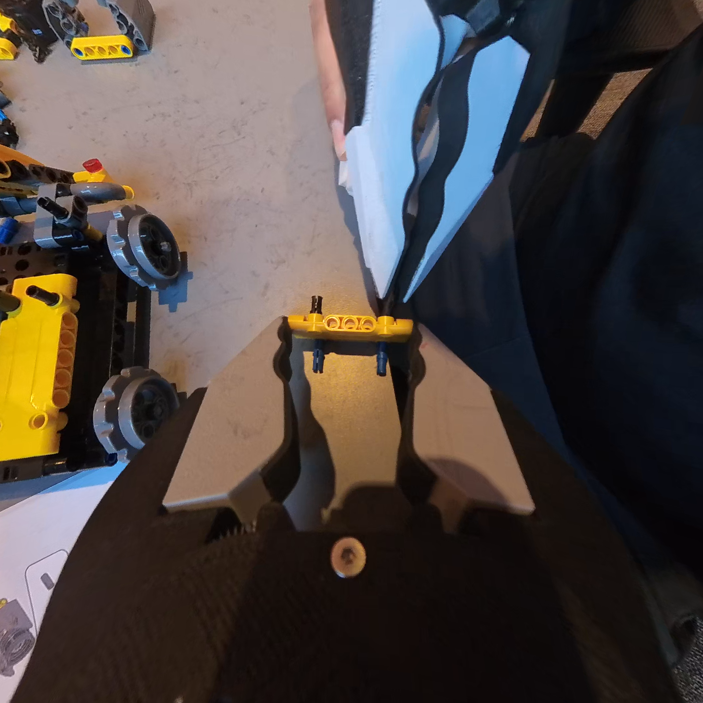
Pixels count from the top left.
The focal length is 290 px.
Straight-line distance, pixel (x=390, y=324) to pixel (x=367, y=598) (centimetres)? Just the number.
10.1
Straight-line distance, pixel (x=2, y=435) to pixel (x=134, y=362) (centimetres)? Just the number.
5.5
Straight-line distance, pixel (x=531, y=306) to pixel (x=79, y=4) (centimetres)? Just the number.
40.8
